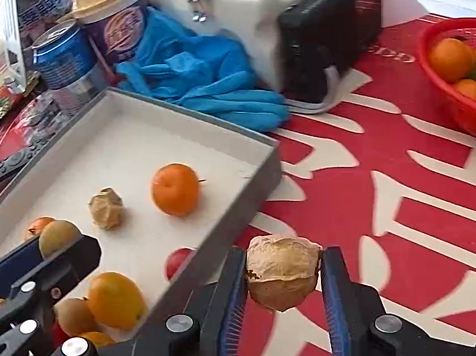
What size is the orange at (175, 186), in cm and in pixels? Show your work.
Real size ≈ 3.5 cm
Opposite edges: (175, 163), (175, 215)
Size in the image = 215 − 163 = 52 px
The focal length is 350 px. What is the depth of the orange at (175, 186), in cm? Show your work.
Distance = focal length × real size ÷ size in the image = 350 × 3.5 ÷ 52 = 23.6 cm
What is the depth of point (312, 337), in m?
0.175
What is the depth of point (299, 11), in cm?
24.9
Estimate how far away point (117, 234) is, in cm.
23.5
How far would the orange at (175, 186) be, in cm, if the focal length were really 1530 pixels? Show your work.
Distance = focal length × real size ÷ size in the image = 1530 × 3.5 ÷ 52 = 103.0 cm
